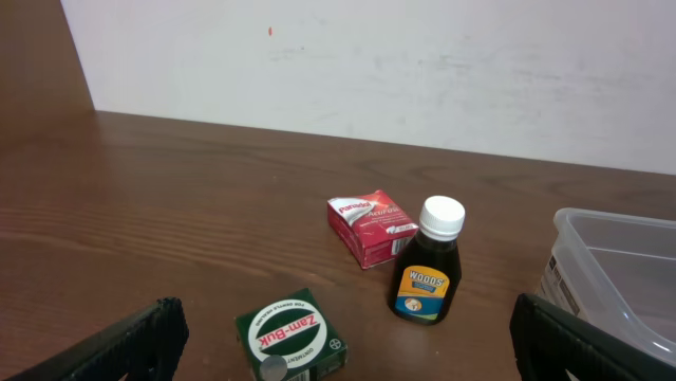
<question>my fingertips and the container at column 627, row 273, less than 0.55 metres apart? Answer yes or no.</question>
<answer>yes</answer>
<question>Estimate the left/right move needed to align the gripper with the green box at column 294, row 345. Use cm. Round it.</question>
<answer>3 centimetres left</answer>
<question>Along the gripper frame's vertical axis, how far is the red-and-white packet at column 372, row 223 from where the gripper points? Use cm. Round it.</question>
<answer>11 centimetres down</answer>
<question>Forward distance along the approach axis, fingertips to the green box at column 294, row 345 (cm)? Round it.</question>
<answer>around 10 centimetres</answer>
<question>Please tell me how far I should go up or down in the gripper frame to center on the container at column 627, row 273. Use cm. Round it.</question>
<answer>12 centimetres down</answer>
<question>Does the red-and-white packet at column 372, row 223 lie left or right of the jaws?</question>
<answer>right</answer>
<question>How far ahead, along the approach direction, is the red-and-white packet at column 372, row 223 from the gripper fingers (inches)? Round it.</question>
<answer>around 9 inches</answer>
